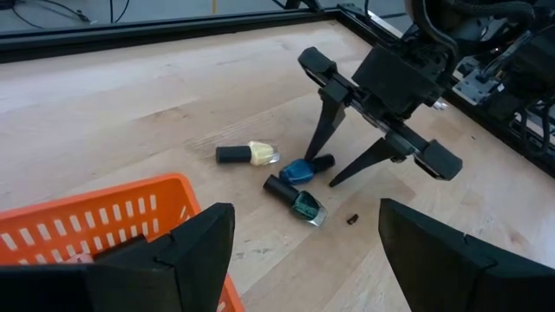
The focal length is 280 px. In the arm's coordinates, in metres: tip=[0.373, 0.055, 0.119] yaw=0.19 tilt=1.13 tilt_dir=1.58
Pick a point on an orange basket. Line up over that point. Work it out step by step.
Orange basket: pixel (104, 216)
Going straight down, the gripper lands at: (231, 300)
Gap right in the picture ≈ -0.089 m
Gap up in the picture ≈ 0.027 m
Picture right, in the arm's axes = (cos(yaw), sin(yaw)) = (cos(0.19), sin(0.19)) = (0.982, 0.189)
Picture up, in the arm's axes = (-sin(yaw), cos(yaw)) = (-0.189, 0.982)
Move = gap right * picture right + gap up * picture up = -0.089 * (0.982, 0.189) + 0.027 * (-0.189, 0.982) = (-0.093, 0.010) m
Goal = tip + move = (0.373, 0.055) + (-0.093, 0.010) = (0.280, 0.065) m
Distance to move = sqrt((-0.093)^2 + 0.010^2) = 0.094 m
Already lined up (within 0.02 m)? 0.094 >= 0.02, so no
